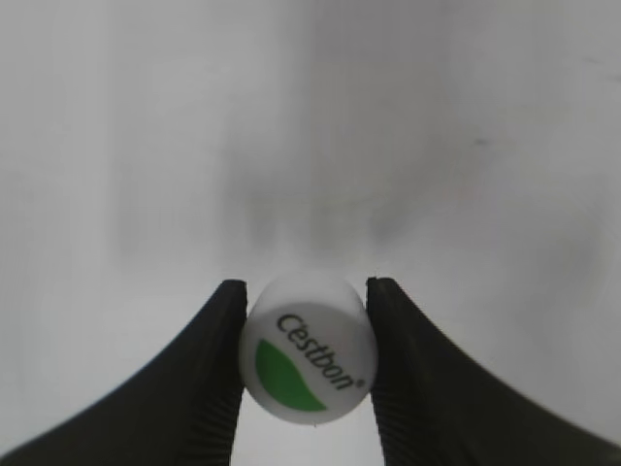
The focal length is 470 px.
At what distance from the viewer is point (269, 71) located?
0.12m

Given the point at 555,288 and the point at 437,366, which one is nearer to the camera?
the point at 437,366

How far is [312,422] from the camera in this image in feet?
0.33

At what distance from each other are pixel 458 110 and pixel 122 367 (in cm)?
11.3

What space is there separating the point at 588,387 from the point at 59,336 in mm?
144

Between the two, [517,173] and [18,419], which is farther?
[18,419]

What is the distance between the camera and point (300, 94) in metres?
0.12

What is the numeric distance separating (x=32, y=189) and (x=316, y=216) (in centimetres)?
7.5

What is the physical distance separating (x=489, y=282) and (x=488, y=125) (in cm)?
4.0

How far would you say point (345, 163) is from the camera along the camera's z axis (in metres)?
0.12

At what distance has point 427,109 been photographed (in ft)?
0.38

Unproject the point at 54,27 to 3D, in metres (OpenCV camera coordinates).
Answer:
(-0.063, -0.046, 0.117)

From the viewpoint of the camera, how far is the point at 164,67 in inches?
4.64

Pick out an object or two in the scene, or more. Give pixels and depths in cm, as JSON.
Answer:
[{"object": "cap", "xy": [309, 349], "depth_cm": 9.5}]

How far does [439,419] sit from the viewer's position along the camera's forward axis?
0.07 metres

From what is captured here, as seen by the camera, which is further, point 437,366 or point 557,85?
point 557,85

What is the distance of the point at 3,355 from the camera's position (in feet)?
0.44

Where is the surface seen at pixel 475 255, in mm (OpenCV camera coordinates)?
(42, 10, 122)
